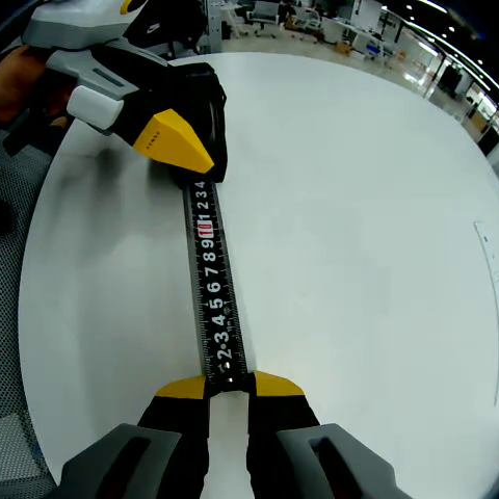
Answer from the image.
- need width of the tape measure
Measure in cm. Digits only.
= 2.3
